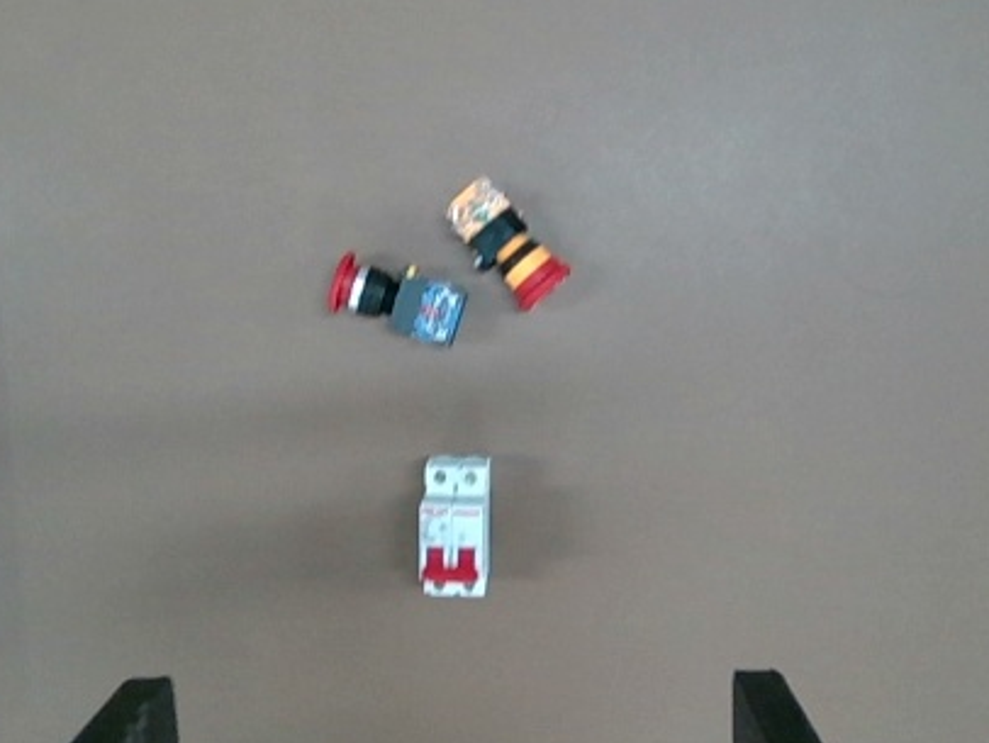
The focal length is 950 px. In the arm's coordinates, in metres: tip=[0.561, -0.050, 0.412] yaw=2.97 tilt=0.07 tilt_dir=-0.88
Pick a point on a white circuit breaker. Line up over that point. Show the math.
White circuit breaker: pixel (456, 527)
Spot straight below the gripper: (531, 398)
Error right in the image ≈ -0.041 m
Error up in the image ≈ -0.063 m
Image right, in the arm's axes = (cos(yaw), sin(yaw)) = (cos(2.97), sin(2.97)) = (-0.985, 0.171)
Image up, in the arm's axes = (-sin(yaw), cos(yaw)) = (-0.171, -0.985)
Move = error right · image right + error up · image up = -0.041 · (-0.985, 0.171) + (-0.063) · (-0.171, -0.985) = (0.051, 0.055) m
Goal = tip + move = (0.561, -0.050) + (0.051, 0.055) = (0.612, 0.005) m
Length of the move = √(0.051² + 0.055²) = 0.075 m
Lined up to begin with (within 0.02 m)? 0.075 ≥ 0.02, so no
